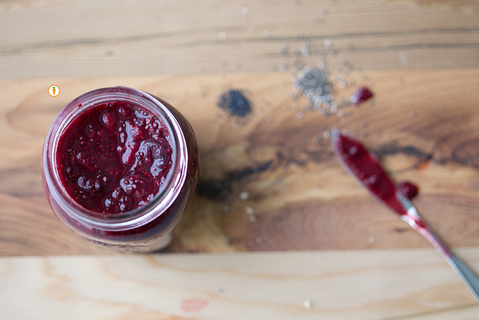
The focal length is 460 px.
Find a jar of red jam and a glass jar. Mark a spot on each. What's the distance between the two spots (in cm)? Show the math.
Jar of red jam: at (120, 168), depth ~ 25.7 cm
Glass jar: at (143, 217), depth ~ 24.2 cm
Gap across the image ~ 3.1 cm
Depth gap = 25.7 - 24.2 = 1.5 cm
Distance = sqrt(gap across the image**2 + depth gap**2) = sqrt(3.1**2 + 1.5**2) = 3.4 cm
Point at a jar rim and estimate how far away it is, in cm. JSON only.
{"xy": [158, 198], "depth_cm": 23.5}
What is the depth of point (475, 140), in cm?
34.4
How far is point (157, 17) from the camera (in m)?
0.341
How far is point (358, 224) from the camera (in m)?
0.334
